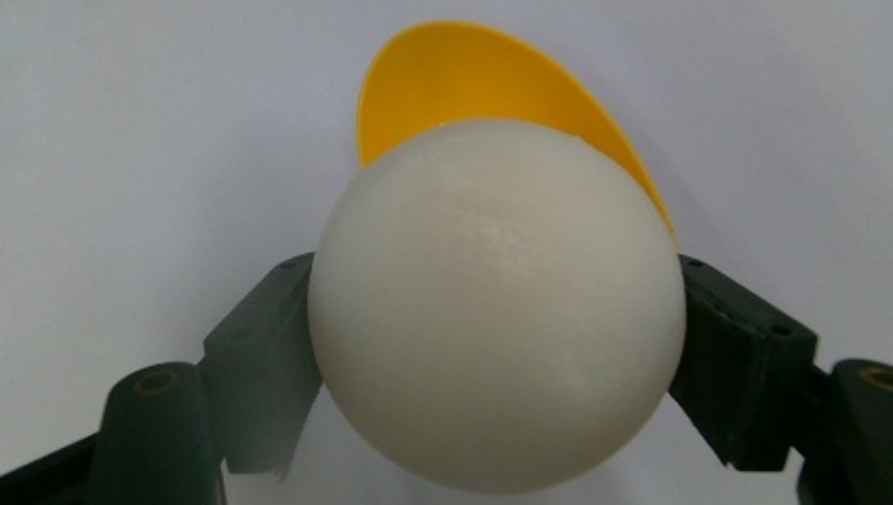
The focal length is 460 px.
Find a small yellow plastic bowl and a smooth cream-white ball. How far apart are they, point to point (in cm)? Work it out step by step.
Small yellow plastic bowl: at (474, 87), depth ≈ 15.6 cm
Smooth cream-white ball: at (495, 306), depth ≈ 6.7 cm
Difference in the image plane ≈ 6.4 cm
Depth difference = 15.6 - 6.7 = 8.9 cm
Total distance = sqrt(difference in the image plane^2 + depth difference^2) = sqrt(6.4^2 + 8.9^2) = 11.0 cm
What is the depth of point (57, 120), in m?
0.20
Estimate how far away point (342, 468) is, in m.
0.17
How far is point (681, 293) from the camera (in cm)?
7.7
